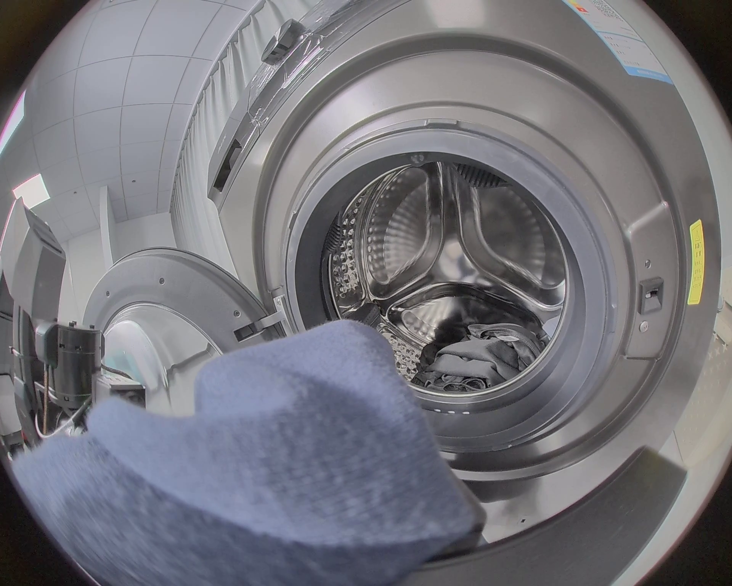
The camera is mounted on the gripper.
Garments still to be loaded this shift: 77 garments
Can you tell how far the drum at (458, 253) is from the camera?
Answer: That's 38.1 centimeters.
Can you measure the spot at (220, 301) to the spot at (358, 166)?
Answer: Looks like 24.8 centimeters.
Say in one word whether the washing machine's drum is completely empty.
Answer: No
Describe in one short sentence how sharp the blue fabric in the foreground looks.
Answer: The blue fabric looks soft and somewhat blurred.
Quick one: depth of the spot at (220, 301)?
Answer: About 24.0 centimeters from the camera.
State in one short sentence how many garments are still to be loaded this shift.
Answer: There are 77 garments still to be loaded this shift.
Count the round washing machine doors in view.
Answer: One door
